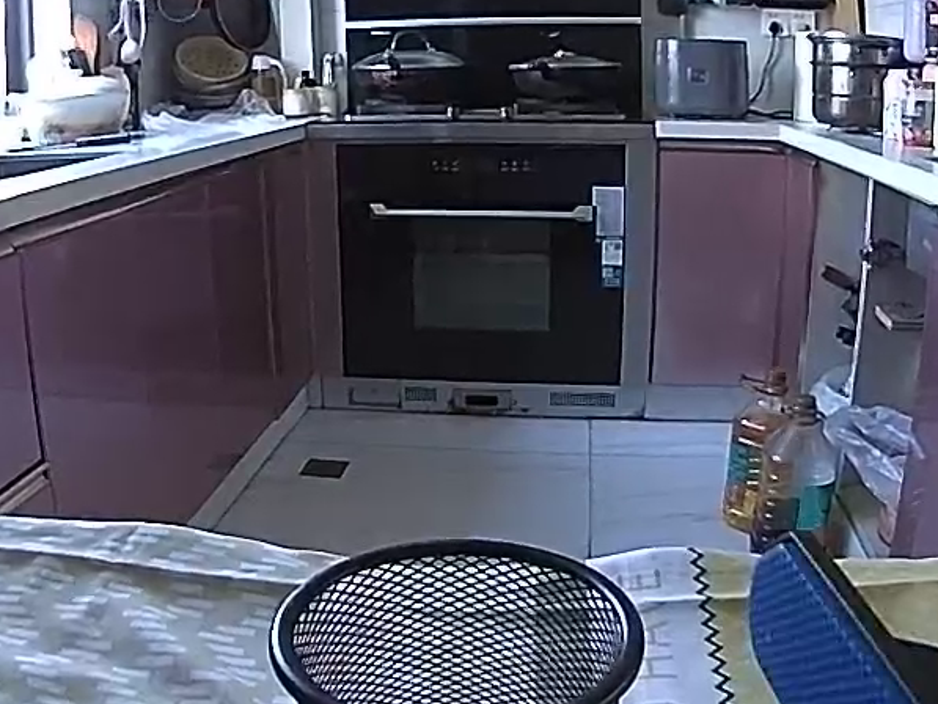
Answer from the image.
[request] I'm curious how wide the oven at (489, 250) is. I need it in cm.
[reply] Something like 80.3 cm.
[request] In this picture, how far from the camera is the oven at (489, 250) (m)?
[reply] It's 2.433 m away.
